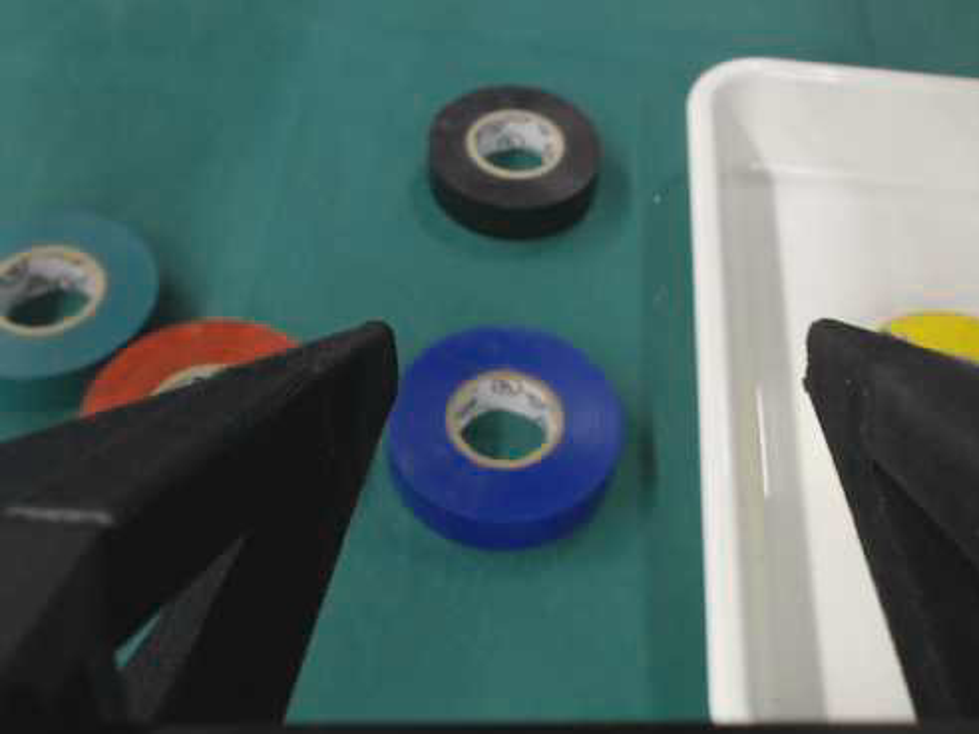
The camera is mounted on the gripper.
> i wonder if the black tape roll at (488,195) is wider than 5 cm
Yes
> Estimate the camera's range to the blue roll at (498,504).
38.4 cm.
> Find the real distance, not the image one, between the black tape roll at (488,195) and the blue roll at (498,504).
About 12.7 cm.
